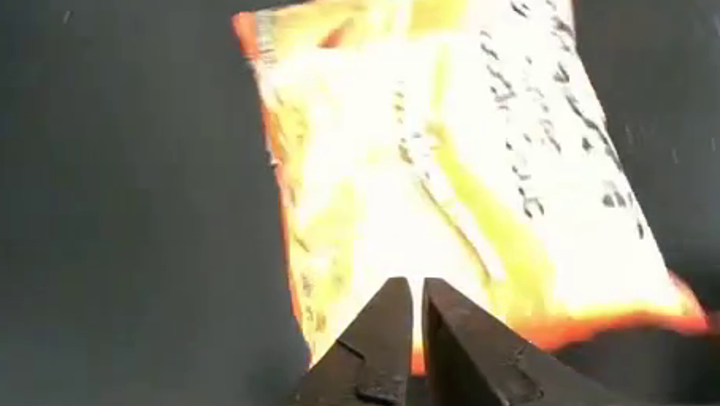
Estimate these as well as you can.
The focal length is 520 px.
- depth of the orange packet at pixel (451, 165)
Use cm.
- It's about 15.8 centimeters away.
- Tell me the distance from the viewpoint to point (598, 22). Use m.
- Looks like 0.197 meters.
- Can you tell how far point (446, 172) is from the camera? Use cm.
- Point (446, 172) sits about 15.8 centimeters away.
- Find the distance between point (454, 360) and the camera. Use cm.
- Roughly 7.6 centimeters.
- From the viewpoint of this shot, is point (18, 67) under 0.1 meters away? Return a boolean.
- false
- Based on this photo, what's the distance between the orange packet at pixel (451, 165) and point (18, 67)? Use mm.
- approx 182 millimeters
